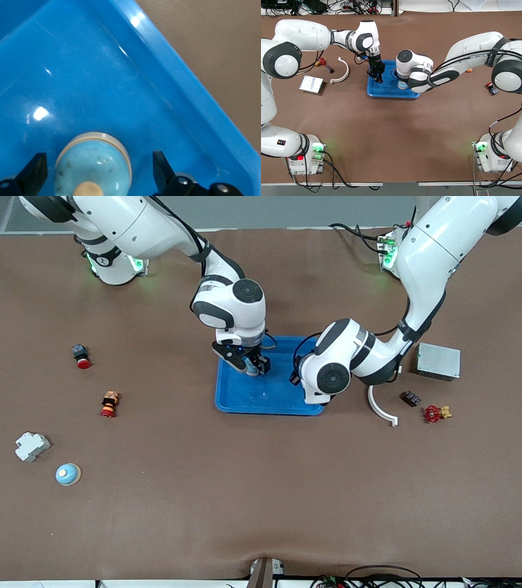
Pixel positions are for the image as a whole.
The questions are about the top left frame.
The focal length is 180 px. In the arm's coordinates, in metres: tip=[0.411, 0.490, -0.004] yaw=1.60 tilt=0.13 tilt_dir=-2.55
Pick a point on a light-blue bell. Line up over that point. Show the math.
Light-blue bell: at (94, 168)
Spot straight below the gripper: (99, 155)
Error right in the image ≈ 0.001 m
Error up in the image ≈ 0.004 m
Image right, in the arm's axes = (cos(yaw), sin(yaw)) = (cos(1.60), sin(1.60)) = (-0.029, 1.000)
Image up, in the arm's axes = (-sin(yaw), cos(yaw)) = (-1.000, -0.029)
Move = error right × image right + error up × image up = 0.001 × (-0.029, 1.000) + 0.004 × (-1.000, -0.029) = (-0.004, 0.001) m
Target = tip + move = (0.411, 0.490) + (-0.004, 0.001) = (0.407, 0.491) m
Distance to move = √((-0.004)² + 0.001²) = 0.004 m
Lined up already (within 0.02 m)? 0.004 < 0.02, so yes
